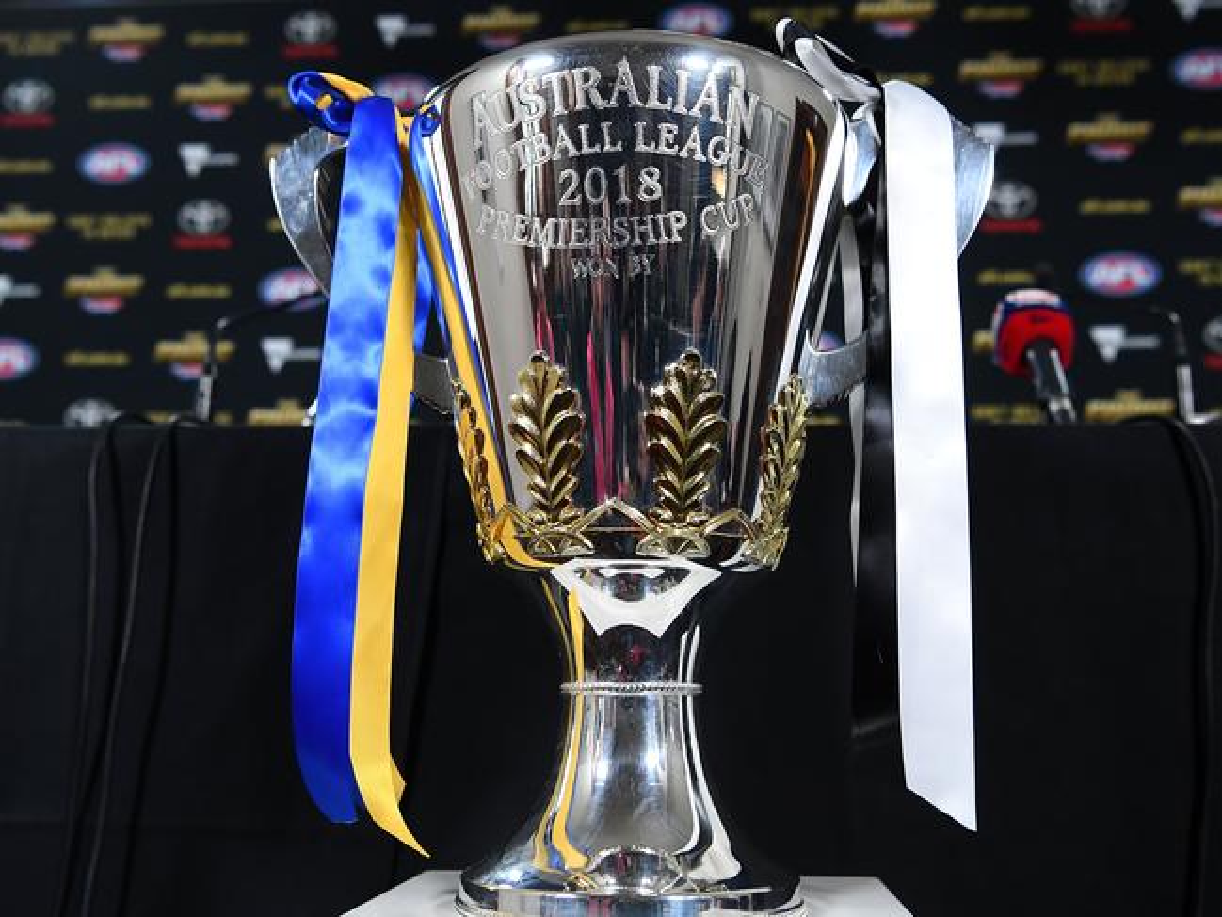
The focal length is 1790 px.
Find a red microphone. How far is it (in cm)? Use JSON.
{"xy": [1036, 347], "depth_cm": 154.3}
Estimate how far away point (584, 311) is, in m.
0.992
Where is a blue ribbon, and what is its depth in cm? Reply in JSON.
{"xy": [341, 435], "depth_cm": 101.7}
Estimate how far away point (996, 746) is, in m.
1.232
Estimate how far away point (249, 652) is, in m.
1.295
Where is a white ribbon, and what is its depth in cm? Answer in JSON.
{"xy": [929, 454], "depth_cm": 103.0}
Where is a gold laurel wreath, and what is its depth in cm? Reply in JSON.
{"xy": [669, 452], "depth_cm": 98.0}
